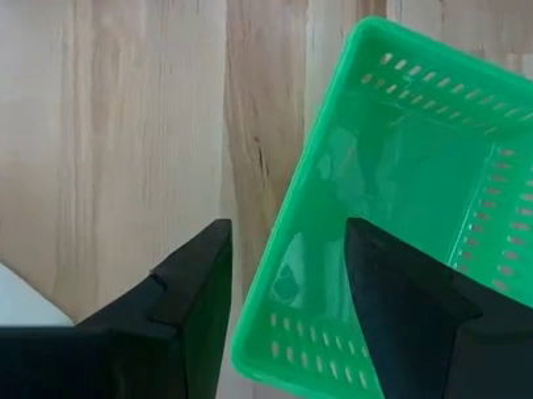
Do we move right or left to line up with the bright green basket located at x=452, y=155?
Right
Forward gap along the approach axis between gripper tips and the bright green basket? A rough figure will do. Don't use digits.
Five inches
